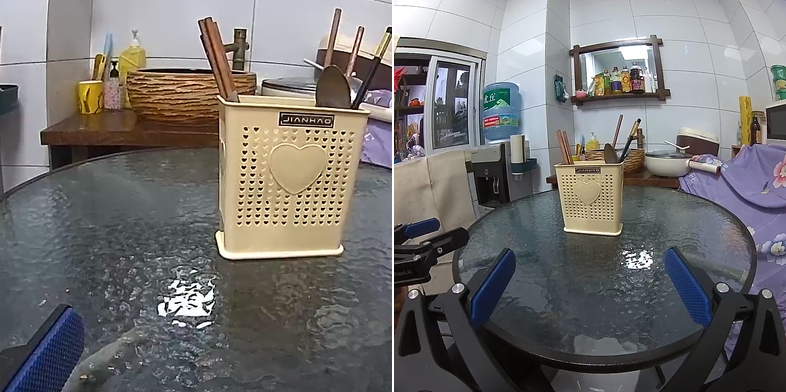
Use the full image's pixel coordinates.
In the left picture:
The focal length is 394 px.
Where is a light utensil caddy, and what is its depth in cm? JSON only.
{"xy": [290, 187], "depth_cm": 37.5}
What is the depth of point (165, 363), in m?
0.251
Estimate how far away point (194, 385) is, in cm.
23.4
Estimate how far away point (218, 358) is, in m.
0.260
